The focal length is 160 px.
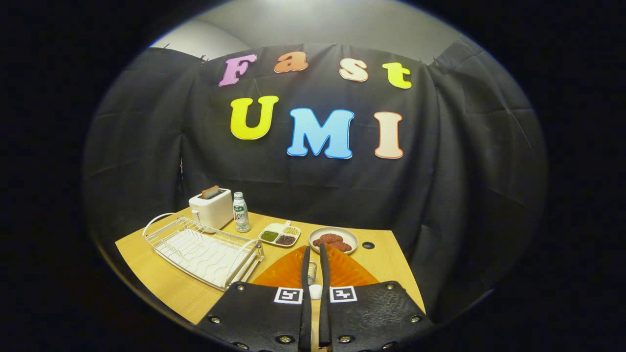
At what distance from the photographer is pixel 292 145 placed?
2.667 feet

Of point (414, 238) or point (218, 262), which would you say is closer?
point (218, 262)

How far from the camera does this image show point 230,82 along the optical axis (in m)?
0.74

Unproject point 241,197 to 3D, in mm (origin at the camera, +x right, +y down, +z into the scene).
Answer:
(-301, 67, 579)

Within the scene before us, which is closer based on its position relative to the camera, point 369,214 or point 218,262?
point 218,262

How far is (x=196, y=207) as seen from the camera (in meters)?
0.48

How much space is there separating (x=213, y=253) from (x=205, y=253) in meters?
0.03

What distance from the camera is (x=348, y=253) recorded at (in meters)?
0.53

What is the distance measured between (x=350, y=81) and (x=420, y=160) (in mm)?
641

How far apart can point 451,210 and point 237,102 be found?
4.526 feet

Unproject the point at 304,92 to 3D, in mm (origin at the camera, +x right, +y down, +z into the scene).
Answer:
(-74, -569, 749)

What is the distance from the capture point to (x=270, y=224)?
685 millimetres

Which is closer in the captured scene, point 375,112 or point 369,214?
point 375,112

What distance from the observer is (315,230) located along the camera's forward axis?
650mm

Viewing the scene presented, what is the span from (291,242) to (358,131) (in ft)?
2.23

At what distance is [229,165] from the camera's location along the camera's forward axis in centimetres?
84.8

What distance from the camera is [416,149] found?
75.0cm

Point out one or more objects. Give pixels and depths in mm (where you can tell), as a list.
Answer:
- wooden table (161, 278)
- dish rack (205, 252): 411 mm
- small bottle (240, 211): 578 mm
- small spoon (312, 272)
- white toaster (212, 208): 527 mm
- orange plate (349, 272)
